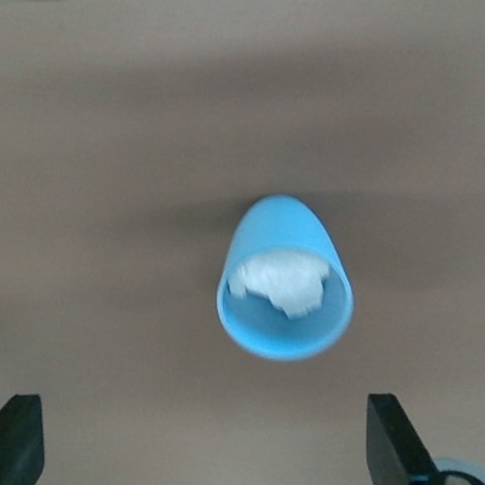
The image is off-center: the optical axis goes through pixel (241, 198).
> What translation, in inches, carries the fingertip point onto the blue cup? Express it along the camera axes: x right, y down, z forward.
(1.4, -1.9, 7.6)
